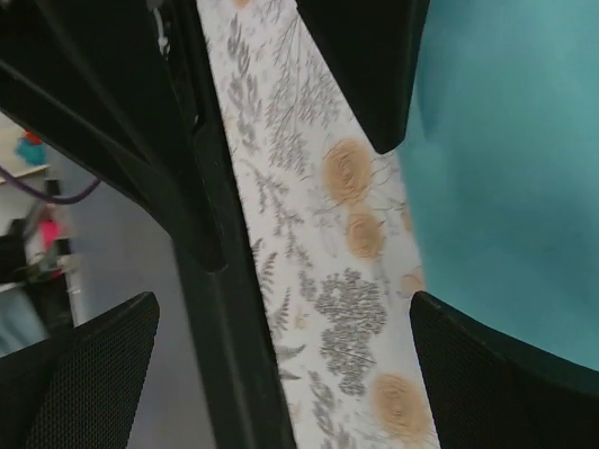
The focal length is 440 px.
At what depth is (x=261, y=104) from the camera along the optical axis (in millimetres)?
334

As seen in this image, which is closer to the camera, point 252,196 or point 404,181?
point 404,181

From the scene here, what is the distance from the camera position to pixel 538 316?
192 mm

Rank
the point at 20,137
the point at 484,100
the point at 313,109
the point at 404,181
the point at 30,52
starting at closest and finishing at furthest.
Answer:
the point at 30,52 → the point at 484,100 → the point at 404,181 → the point at 313,109 → the point at 20,137

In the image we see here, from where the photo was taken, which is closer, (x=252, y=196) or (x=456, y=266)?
(x=456, y=266)

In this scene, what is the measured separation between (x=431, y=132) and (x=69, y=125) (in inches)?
6.45

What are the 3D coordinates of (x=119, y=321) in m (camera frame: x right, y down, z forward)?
(-0.047, 0.025, 0.113)

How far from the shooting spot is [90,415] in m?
0.095

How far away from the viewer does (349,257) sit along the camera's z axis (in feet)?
0.927

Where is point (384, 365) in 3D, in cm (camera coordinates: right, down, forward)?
(5.2, 8.6, 26.8)

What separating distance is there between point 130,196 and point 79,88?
0.031 meters

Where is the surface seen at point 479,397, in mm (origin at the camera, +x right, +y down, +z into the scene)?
(39, 38, 95)

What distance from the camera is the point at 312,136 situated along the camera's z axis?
29.8 centimetres

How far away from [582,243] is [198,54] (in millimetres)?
338

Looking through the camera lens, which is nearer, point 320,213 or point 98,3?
point 98,3

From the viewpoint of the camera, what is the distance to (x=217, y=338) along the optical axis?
410mm

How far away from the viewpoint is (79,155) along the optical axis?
0.386 ft

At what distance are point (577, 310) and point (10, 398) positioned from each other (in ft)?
0.652

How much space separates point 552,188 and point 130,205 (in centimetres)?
47.3

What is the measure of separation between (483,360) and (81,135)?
113mm

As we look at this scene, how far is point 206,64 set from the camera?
1.279 feet

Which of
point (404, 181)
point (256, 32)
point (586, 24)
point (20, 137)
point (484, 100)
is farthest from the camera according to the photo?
point (20, 137)

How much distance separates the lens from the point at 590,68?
0.569ft
